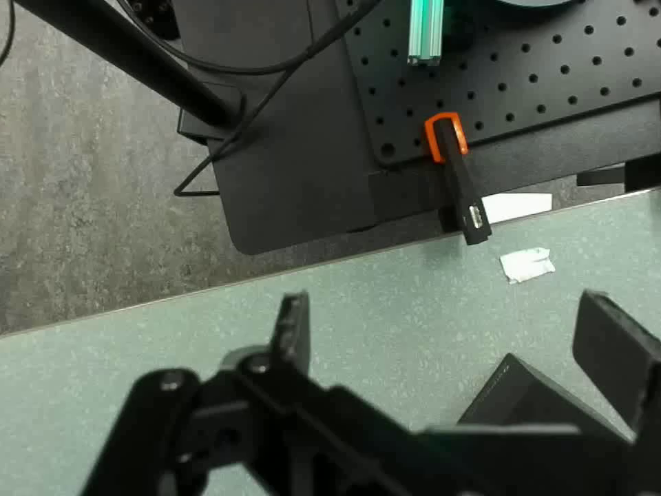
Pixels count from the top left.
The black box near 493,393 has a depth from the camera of 42.3 cm.
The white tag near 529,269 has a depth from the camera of 44.2 cm.
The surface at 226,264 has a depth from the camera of 148.1 cm.
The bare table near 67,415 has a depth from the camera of 50.5 cm.
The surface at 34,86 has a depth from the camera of 154.9 cm.
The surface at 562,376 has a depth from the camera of 44.1 cm.
